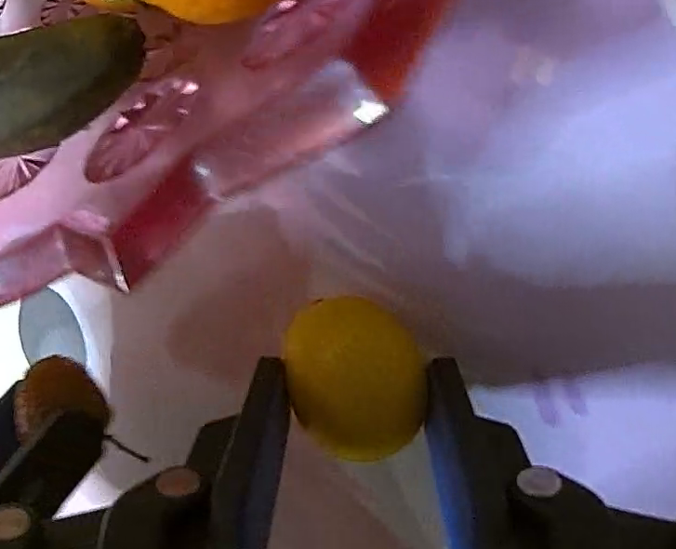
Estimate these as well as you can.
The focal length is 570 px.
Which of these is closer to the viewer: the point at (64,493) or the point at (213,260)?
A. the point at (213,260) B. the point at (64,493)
B
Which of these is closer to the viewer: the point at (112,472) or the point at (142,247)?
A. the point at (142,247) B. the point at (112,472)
A
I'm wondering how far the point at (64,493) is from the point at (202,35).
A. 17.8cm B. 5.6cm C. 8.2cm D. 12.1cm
D
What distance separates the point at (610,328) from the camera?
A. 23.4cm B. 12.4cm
B
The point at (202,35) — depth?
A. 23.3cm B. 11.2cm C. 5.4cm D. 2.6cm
B
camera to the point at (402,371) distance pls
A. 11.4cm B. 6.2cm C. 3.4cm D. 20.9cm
A
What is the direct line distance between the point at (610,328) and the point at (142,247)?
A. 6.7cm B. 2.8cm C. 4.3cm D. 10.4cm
D
